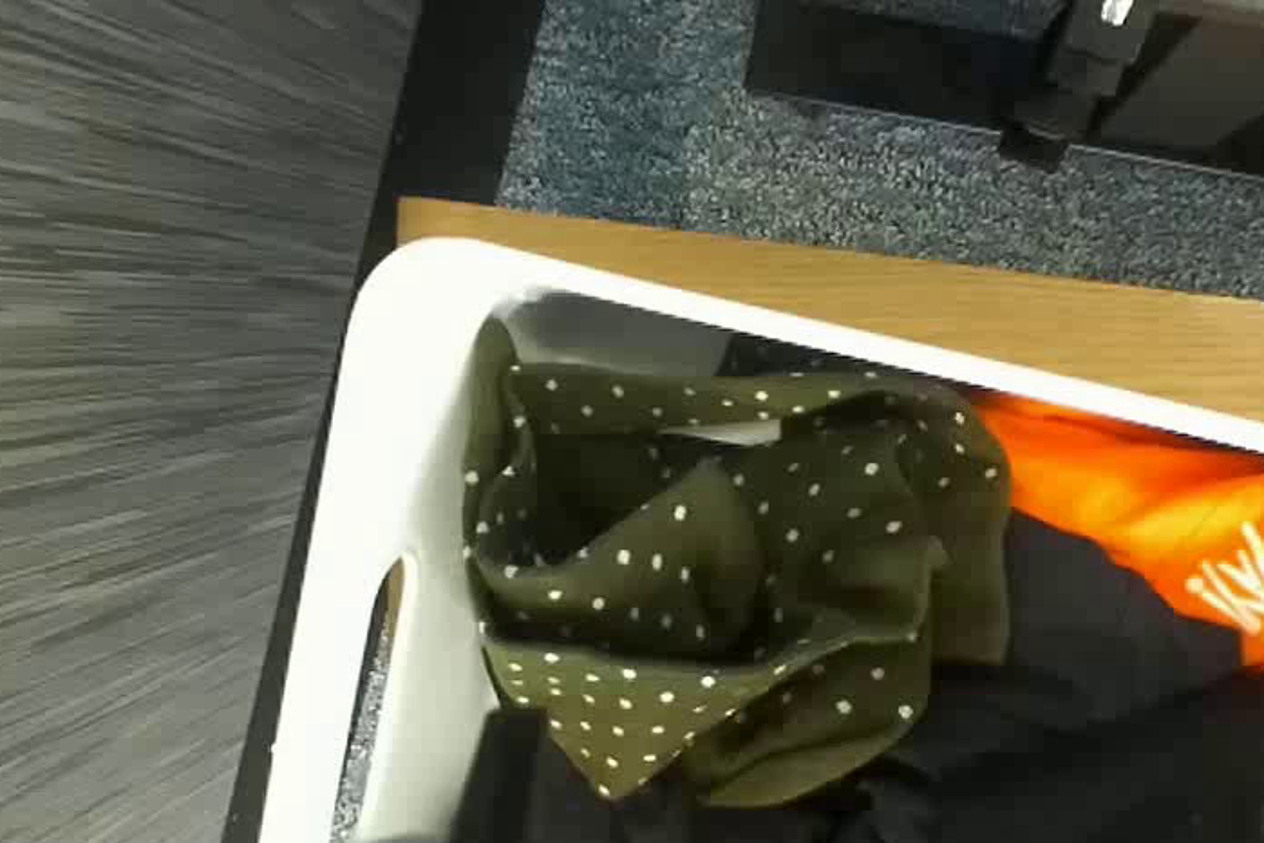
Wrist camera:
Looking through the camera, the orange cloth @ (1234, 527) is about 397 millimetres away.
Edge to edge, the olive dotted cloth @ (745, 565) spans 165 millimetres.
